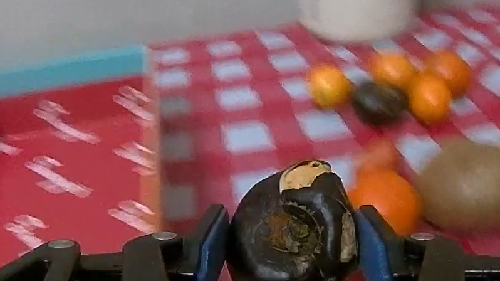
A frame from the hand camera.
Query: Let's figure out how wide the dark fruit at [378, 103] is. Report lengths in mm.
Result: 39
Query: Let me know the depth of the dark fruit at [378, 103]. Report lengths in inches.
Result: 12.8
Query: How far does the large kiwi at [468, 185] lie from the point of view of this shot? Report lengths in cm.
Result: 21.3
